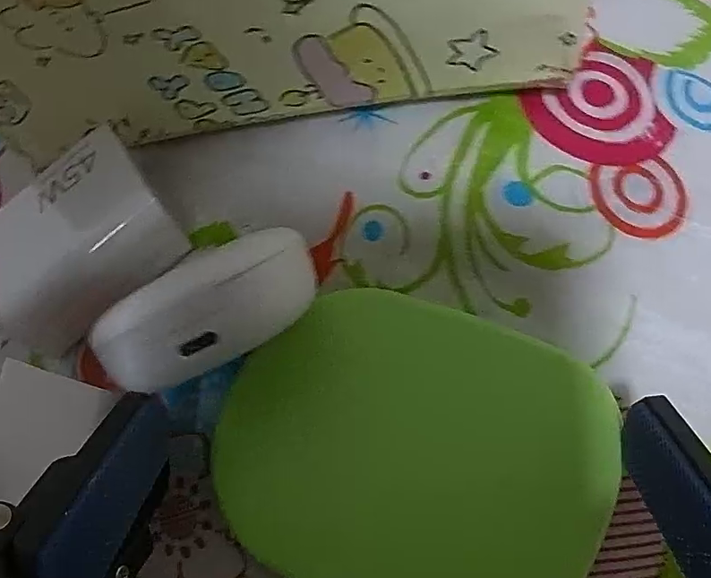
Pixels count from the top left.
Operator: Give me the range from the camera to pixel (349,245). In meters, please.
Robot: 0.149
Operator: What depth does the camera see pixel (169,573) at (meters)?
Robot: 0.120
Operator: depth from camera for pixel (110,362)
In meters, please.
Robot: 0.111
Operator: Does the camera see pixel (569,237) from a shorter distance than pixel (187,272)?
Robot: No.
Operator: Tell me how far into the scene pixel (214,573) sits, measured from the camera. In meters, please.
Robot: 0.119
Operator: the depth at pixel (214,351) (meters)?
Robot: 0.114
